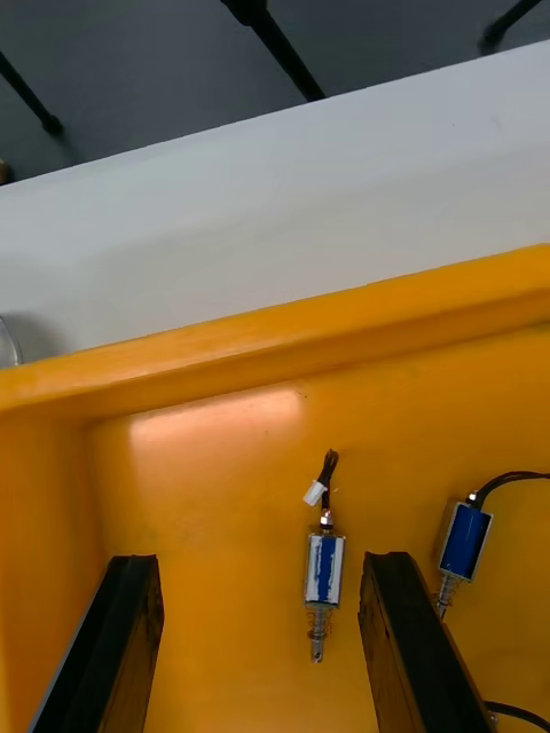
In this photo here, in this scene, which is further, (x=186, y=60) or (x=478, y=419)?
(x=186, y=60)

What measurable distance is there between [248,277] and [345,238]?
5.3 cm

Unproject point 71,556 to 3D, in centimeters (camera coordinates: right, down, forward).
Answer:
(-8.6, 9.0, 19.9)

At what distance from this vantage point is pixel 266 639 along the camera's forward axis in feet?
0.661

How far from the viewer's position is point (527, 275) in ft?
0.481

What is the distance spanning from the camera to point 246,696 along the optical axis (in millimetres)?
199

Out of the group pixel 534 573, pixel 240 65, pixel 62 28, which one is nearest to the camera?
pixel 534 573

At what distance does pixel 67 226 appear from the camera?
0.251 meters

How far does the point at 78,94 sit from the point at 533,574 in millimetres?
1288

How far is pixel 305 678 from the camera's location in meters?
0.197

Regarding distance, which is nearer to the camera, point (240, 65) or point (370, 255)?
point (370, 255)

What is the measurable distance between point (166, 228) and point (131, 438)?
4.40 inches

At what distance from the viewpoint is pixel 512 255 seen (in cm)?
14.8

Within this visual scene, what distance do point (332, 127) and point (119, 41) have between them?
1.140 meters

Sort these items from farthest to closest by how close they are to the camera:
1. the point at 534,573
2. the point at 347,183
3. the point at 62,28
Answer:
the point at 62,28 → the point at 347,183 → the point at 534,573

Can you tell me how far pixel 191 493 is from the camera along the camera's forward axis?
0.216 metres

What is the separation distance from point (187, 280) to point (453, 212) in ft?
0.453

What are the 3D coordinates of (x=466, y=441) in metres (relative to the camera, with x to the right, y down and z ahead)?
(0.092, 0.039, 0.203)

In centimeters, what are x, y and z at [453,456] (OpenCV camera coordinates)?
(8.5, 4.6, 20.3)

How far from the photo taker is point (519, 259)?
5.81 inches

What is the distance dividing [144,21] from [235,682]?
134.1 cm

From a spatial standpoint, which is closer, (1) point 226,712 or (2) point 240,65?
(1) point 226,712

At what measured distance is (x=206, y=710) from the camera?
200 mm
